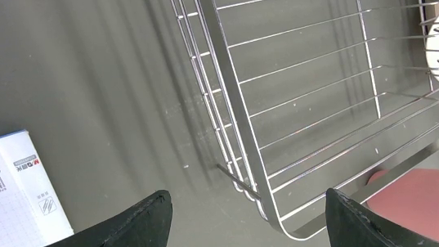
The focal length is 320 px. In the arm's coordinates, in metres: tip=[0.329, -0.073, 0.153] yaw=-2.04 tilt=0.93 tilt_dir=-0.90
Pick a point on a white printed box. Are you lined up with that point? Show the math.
White printed box: at (12, 193)
Spot straight below the gripper: (170, 171)
Gap right in the image ≈ -0.107 m
Gap up in the image ≈ -0.007 m
Image right, in the arm's axes = (cos(yaw), sin(yaw)) = (cos(-2.04), sin(-2.04)) = (-0.452, -0.892)
Image up, in the arm's axes = (-sin(yaw), cos(yaw)) = (0.892, -0.452)
Move = gap right × image right + gap up × image up = -0.107 × (-0.452, -0.892) + (-0.007) × (0.892, -0.452) = (0.042, 0.099) m
Goal = tip + move = (0.329, -0.073) + (0.042, 0.099) = (0.371, 0.026) m
Length of the move = √(0.042² + 0.099²) = 0.108 m
Lined up (within 0.02 m)? 0.108 ≥ 0.02, so no
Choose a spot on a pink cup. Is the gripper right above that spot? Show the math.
Pink cup: at (421, 205)
Spot straight below the gripper: (170, 171)
Gap right in the image ≈ 0.235 m
Gap up in the image ≈ -0.042 m
Image right, in the arm's axes = (cos(yaw), sin(yaw)) = (cos(-2.04), sin(-2.04)) = (-0.452, -0.892)
Image up, in the arm's axes = (-sin(yaw), cos(yaw)) = (0.892, -0.452)
Move = gap right × image right + gap up × image up = 0.235 × (-0.452, -0.892) + (-0.042) × (0.892, -0.452) = (-0.144, -0.191) m
Goal = tip + move = (0.329, -0.073) + (-0.144, -0.191) = (0.185, -0.264) m
Length of the move = √((-0.144)² + (-0.191)²) = 0.239 m
Lined up (within 0.02 m)? 0.239 ≥ 0.02, so no
